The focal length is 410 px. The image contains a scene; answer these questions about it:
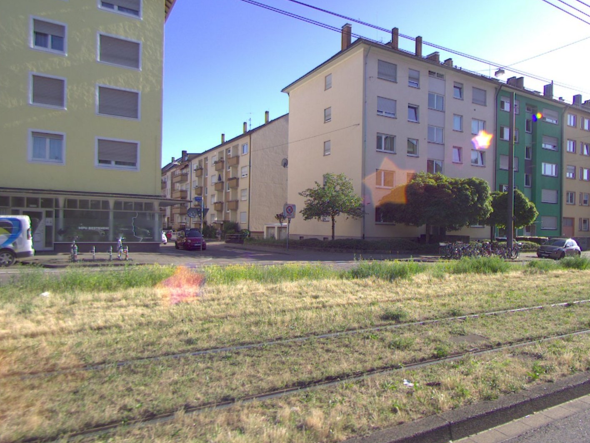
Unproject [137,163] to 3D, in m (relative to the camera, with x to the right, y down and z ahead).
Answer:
(-9.05, -3.22, 23.99)

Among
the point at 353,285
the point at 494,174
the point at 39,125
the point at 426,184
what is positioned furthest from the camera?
the point at 494,174

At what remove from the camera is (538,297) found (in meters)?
8.99

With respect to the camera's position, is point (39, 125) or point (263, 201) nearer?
point (39, 125)

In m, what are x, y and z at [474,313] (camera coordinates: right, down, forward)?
(3.20, 1.57, 7.21)

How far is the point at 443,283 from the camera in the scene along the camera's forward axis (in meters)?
11.0

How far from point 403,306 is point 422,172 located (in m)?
29.4

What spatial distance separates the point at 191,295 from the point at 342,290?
341 cm

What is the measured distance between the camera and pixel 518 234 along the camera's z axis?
41.8 metres

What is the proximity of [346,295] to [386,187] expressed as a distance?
25424mm

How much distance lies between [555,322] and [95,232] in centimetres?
2232

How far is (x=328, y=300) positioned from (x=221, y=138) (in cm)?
6582

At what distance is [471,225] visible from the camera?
3822cm

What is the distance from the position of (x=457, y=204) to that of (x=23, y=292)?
25408mm

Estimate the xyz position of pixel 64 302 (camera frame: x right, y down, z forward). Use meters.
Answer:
(-4.16, 1.41, 7.52)

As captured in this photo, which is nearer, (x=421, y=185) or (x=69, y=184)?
(x=69, y=184)

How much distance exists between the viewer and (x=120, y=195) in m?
22.2

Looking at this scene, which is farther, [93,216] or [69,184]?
[93,216]

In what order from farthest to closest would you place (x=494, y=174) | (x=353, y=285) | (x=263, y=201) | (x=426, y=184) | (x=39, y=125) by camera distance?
(x=263, y=201), (x=494, y=174), (x=426, y=184), (x=39, y=125), (x=353, y=285)

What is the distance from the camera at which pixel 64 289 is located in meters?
8.29

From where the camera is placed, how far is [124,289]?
8.73m

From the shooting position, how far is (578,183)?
156 ft

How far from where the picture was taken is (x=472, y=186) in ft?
92.5
